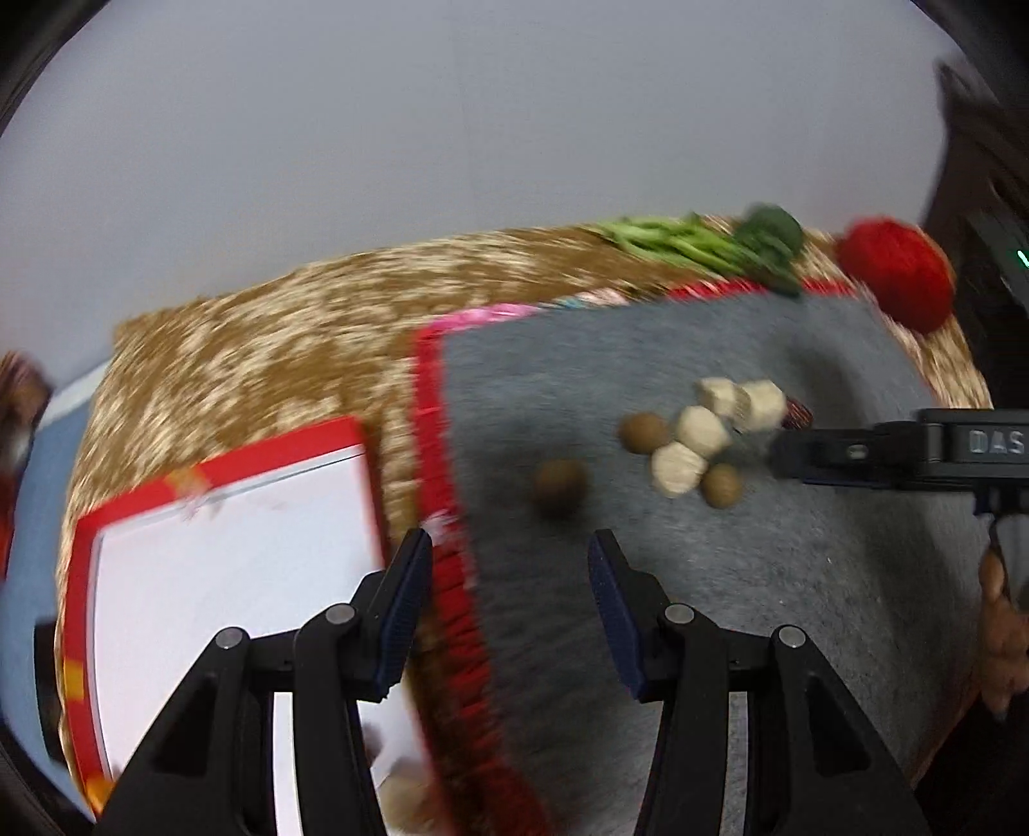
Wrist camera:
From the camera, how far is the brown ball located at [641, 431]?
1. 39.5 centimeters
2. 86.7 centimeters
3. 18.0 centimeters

3

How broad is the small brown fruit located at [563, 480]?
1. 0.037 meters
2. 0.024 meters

2

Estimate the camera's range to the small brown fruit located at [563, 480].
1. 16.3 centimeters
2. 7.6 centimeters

1

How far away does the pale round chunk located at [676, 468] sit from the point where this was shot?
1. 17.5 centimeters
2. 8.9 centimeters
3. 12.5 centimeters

1

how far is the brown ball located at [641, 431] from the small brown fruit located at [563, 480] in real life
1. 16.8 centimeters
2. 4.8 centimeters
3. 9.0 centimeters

2

